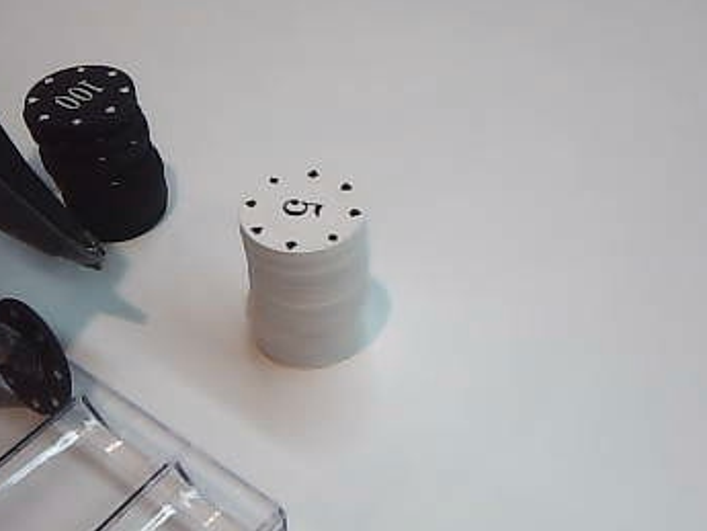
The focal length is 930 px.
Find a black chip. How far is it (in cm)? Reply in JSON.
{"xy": [29, 357], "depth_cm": 28.2}
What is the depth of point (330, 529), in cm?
26.7
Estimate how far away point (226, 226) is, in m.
0.36
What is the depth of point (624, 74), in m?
0.42
